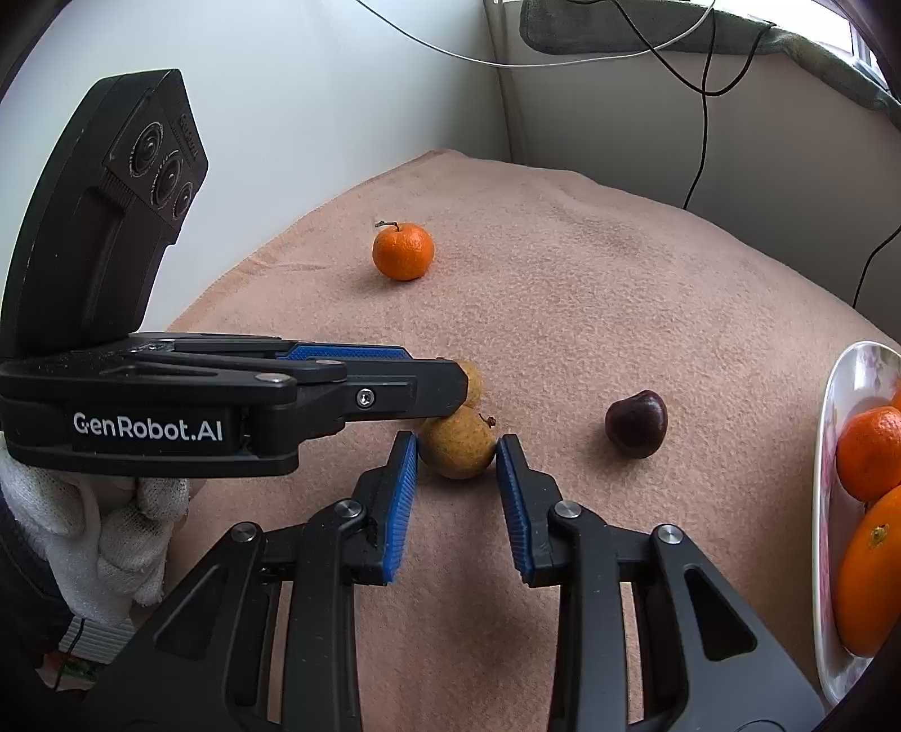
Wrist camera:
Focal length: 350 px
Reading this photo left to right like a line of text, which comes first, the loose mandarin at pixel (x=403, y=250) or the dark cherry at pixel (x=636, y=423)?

the loose mandarin

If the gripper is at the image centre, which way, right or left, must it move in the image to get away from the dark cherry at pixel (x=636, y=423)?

left

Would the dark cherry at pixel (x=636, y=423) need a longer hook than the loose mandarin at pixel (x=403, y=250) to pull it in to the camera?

no

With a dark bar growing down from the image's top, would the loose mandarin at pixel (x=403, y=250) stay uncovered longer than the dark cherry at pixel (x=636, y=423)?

no

